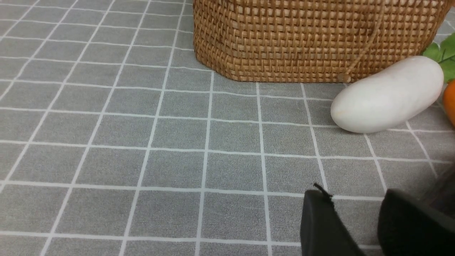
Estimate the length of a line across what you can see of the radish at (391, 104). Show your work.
Real size ≈ 5.0 cm
Edges: (377, 72), (400, 123)
Size in pixels = √((400 − 377)² + (123 − 72)²) = 56 px
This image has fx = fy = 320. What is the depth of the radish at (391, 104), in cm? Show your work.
Depth = focal length × real size ÷ size in pixels = 320 × 5.0 ÷ 56 = 28.6 cm
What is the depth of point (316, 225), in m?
0.09
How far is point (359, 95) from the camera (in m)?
0.28
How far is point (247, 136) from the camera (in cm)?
28.3
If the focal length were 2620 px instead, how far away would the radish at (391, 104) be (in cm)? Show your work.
Depth = focal length × real size ÷ size in pixels = 2620 × 5.0 ÷ 56 = 233.9 cm
